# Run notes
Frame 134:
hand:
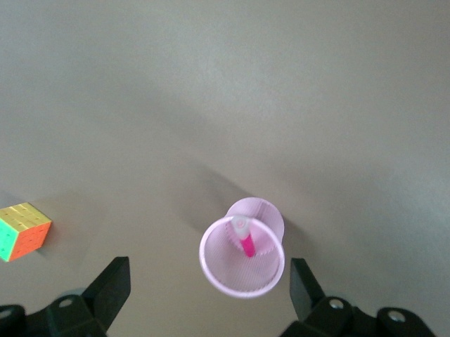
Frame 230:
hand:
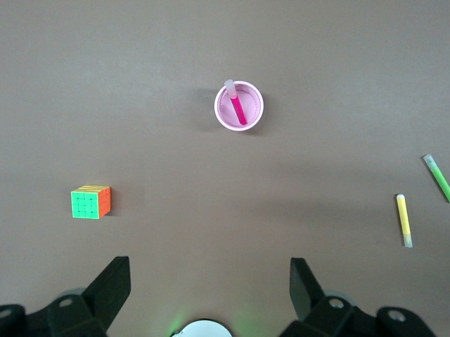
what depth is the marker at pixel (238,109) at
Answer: I'd say 0.536 m.
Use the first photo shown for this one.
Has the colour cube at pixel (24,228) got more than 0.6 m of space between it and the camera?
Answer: No
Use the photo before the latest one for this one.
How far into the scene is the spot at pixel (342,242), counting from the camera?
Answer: It's roughly 0.342 m from the lens.
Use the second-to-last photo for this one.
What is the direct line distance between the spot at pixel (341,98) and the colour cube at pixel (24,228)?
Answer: My estimate is 0.489 m.
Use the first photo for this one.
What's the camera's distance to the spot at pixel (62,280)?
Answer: It's roughly 0.470 m from the lens.
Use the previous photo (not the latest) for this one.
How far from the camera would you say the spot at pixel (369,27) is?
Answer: Somewhere near 0.301 m.
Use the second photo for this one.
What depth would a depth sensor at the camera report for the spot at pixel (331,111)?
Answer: Around 0.584 m.
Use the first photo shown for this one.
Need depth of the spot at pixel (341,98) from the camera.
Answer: Looks like 0.319 m.
